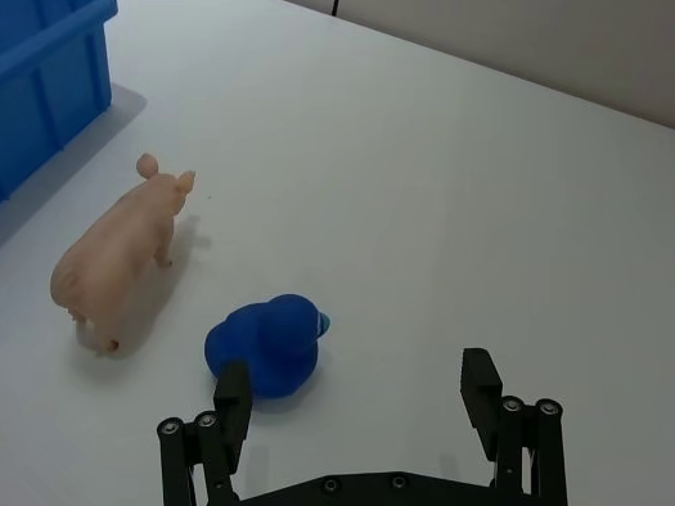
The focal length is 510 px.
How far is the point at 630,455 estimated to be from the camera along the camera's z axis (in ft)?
0.820

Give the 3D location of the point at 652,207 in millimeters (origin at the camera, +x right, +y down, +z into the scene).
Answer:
(245, -36, 388)

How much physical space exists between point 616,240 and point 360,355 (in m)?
0.218

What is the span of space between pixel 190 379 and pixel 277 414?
4.2 cm

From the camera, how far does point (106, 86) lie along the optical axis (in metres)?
0.327

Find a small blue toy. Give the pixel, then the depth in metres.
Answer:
(266, 343), 0.204 metres

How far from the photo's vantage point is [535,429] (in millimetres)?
145

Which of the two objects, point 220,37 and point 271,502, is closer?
point 271,502

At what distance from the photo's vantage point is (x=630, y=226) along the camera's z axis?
1.207 ft

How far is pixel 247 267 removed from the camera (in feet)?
0.912

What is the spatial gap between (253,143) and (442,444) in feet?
0.745

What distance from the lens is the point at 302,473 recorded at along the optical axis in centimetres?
21.4

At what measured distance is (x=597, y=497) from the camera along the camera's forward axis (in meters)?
0.233

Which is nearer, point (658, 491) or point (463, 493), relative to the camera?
point (463, 493)

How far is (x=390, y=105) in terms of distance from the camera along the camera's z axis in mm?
414

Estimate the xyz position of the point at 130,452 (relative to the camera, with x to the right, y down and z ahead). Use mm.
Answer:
(-84, 81, 206)

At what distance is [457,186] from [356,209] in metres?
0.084
